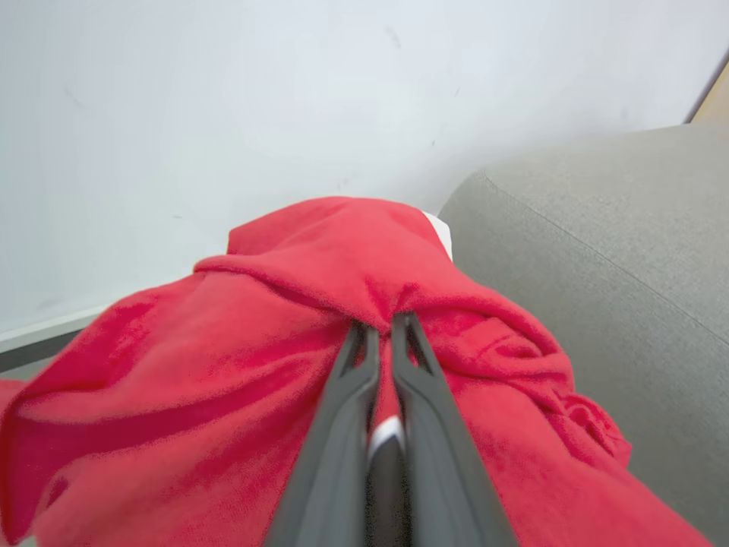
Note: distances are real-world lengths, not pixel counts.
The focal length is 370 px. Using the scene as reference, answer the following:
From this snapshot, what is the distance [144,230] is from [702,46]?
1.572 meters

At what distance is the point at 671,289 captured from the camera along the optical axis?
351 millimetres

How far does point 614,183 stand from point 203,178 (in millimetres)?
558

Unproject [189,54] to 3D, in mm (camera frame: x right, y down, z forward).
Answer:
(-208, -261, 450)

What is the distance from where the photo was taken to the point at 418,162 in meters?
0.755

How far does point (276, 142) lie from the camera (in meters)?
0.574

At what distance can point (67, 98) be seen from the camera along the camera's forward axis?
413mm

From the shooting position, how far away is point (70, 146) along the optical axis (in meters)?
0.440

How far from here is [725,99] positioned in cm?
112.9

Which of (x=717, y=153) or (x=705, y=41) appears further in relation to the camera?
(x=705, y=41)

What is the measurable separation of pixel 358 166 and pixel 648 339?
51.3cm

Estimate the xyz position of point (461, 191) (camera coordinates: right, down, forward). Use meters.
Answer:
(0.142, -0.120, 0.538)

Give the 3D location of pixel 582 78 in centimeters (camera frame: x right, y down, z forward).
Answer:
(51.8, -46.3, 86.1)

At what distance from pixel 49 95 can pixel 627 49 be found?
3.797 feet

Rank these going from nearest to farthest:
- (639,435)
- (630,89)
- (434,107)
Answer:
(639,435) < (434,107) < (630,89)

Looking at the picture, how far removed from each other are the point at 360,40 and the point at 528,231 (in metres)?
0.367

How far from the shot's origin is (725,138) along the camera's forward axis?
23.00 inches

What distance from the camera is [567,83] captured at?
84.6 centimetres

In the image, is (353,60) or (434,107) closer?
(353,60)

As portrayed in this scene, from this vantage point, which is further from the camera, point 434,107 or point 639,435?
point 434,107

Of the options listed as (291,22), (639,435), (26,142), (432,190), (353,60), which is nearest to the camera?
(639,435)

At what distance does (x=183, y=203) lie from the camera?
1.821ft

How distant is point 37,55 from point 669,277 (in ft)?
2.238
